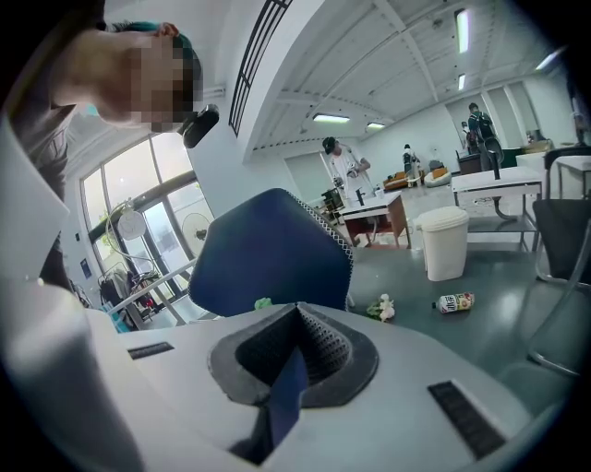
How far is pixel (292, 146) located from pixel (376, 309)? Use meters. Just the number. Answer: 4.61
Please tell me the depth of pixel (184, 193) as seen from the camera. Use meters. Just the number. Answer: 2.85
i need the depth for the chair near (268, 253)
Use meters. Just the number. Answer: 0.32
